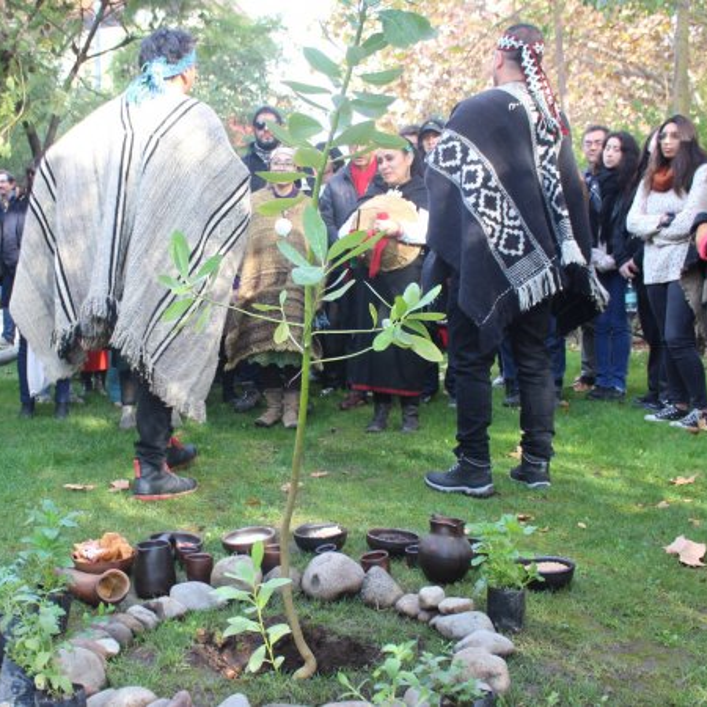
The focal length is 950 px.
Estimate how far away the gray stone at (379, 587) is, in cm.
309.6
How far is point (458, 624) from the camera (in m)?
2.84
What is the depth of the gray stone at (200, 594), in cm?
309.6
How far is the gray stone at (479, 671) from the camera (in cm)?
246.3
